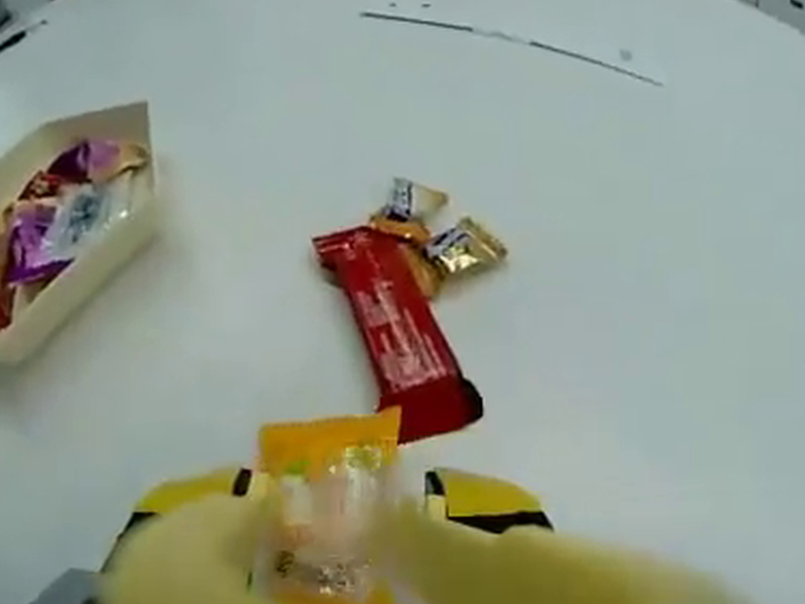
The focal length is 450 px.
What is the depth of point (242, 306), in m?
0.189
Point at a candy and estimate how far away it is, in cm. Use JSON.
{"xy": [415, 366], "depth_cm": 14.7}
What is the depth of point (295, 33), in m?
0.389
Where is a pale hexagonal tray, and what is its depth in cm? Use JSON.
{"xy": [120, 244], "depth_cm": 19.3}
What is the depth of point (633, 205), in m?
0.194
